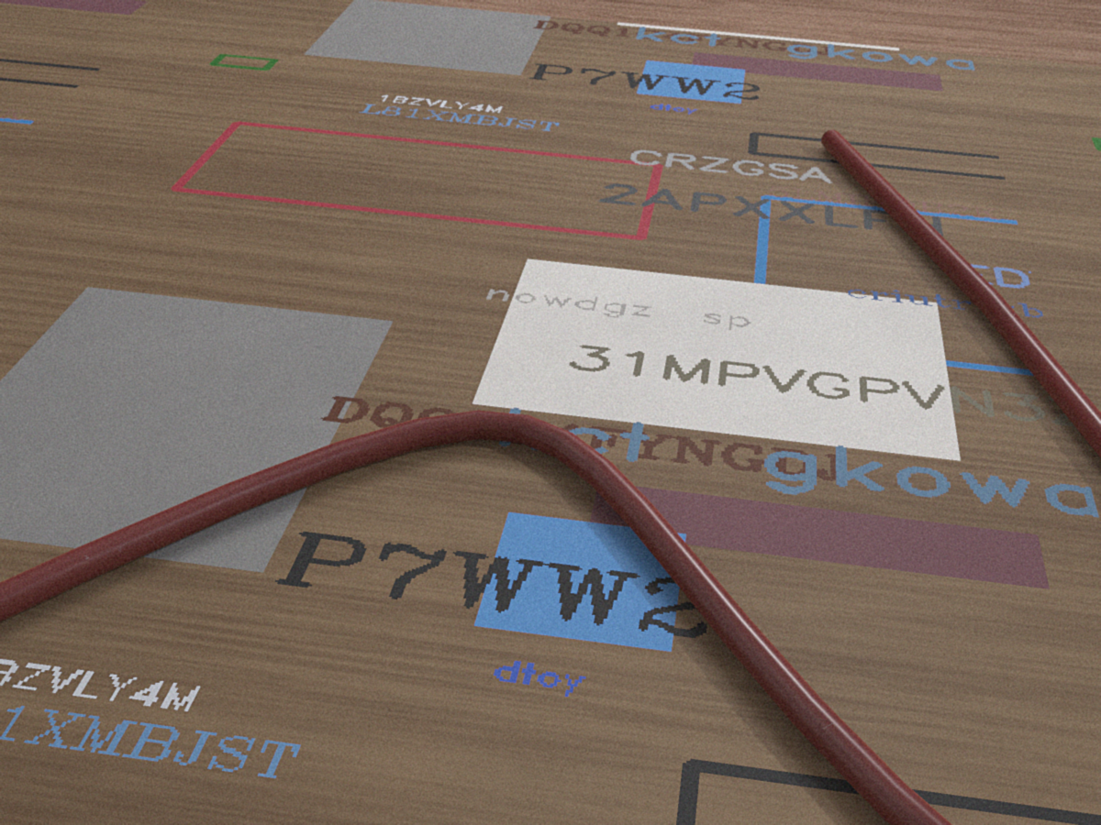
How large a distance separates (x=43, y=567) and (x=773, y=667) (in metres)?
0.136

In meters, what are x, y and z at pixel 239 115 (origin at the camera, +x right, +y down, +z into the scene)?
(-0.103, -0.099, 0.526)

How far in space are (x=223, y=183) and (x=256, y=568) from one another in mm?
198

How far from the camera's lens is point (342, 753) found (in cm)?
26.6

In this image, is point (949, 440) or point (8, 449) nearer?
point (8, 449)

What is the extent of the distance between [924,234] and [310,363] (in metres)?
0.185

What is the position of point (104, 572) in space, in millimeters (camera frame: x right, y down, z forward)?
(-86, 31, 304)

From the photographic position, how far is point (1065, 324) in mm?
422

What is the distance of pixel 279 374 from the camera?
377 mm

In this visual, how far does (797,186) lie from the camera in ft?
1.629

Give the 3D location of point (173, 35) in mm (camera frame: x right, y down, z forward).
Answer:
(-142, -142, 597)

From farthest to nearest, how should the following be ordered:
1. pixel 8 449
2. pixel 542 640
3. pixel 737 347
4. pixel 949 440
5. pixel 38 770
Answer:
pixel 737 347, pixel 949 440, pixel 8 449, pixel 542 640, pixel 38 770

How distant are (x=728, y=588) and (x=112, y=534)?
0.394ft

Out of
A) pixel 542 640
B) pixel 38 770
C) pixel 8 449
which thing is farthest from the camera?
pixel 8 449

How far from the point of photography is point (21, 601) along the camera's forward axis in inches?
11.46

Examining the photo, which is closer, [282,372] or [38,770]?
[38,770]

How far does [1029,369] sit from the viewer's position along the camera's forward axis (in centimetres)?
39.4

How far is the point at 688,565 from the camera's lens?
307 millimetres

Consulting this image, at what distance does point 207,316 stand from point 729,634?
0.175 metres

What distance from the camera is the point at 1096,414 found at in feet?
1.202

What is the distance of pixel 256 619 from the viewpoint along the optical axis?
0.296 m

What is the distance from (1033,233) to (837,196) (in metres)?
0.060
